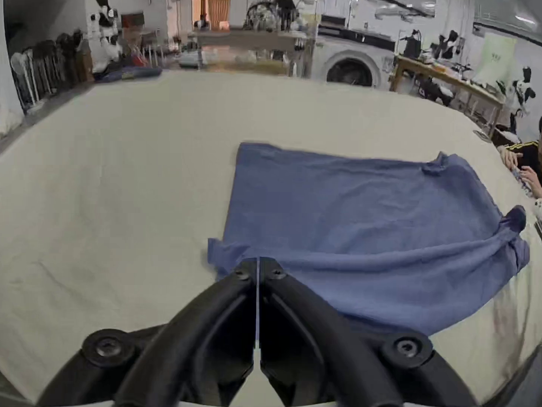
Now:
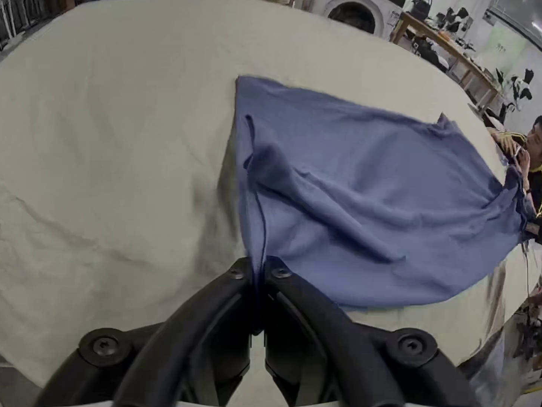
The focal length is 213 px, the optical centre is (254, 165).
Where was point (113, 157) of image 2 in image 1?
[125, 236]
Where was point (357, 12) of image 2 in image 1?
[354, 66]
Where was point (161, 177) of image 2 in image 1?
[165, 255]
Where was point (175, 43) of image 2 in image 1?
[180, 128]
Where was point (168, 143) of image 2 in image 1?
[172, 225]
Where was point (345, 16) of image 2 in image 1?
[343, 71]
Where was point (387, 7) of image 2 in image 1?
[380, 54]
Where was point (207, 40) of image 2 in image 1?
[208, 123]
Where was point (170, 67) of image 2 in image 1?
[175, 152]
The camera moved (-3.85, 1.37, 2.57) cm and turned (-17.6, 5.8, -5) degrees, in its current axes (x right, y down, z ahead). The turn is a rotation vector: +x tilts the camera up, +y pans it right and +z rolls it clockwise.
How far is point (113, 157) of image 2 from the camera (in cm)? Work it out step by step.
In image 1: (125, 236)
Lens distortion: too large to triangulate
Depth by eye ≈ 21.1 cm
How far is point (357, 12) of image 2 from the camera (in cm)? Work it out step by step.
In image 1: (354, 66)
Lens distortion: too large to triangulate
Depth by eye ≈ 108.0 cm
